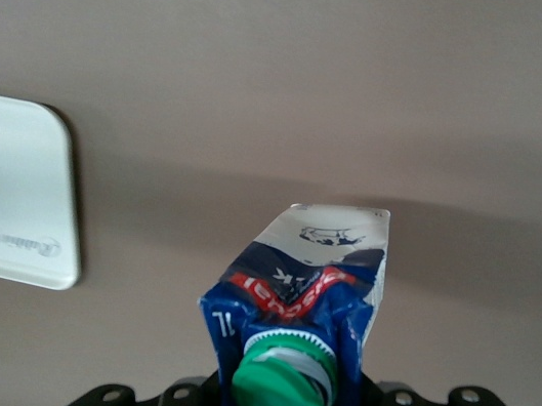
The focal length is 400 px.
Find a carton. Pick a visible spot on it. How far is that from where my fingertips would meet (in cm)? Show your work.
Where the fingertips would meet: pixel (295, 362), depth ≈ 16.4 cm
Carton: pixel (297, 299), depth ≈ 12.6 cm
Forward = object depth - fingertip depth = 12.6 - 16.4 = -3.8 cm
Right of the fingertips ≈ 0.3 cm
Down from the fingertips ≈ -3.4 cm
Distance = sqrt(forward^2 + right^2 + down^2) = sqrt((-3.8)^2 + 0.3^2 + (-3.4)^2) = 5.1 cm
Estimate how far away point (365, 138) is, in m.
0.374
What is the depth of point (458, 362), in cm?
45.0
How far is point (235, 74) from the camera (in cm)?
37.0
